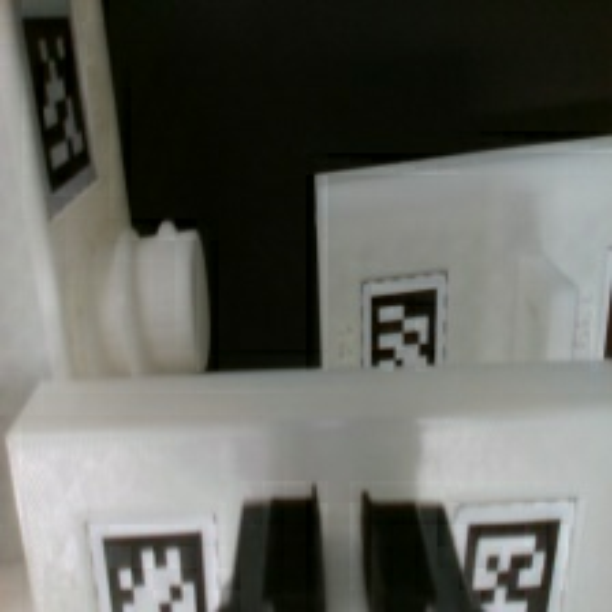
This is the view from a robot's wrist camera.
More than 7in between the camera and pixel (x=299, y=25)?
no
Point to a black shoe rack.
This image doesn't seem to have a black shoe rack in it.
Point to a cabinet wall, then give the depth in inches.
(x=452, y=260), 5.1in
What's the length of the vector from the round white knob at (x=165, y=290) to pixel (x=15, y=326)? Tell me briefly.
The 3D distance between the round white knob at (x=165, y=290) and pixel (x=15, y=326) comes to 1.1in.
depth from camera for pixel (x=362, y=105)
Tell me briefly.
Pixel (x=362, y=105) is at a depth of 5.1in.
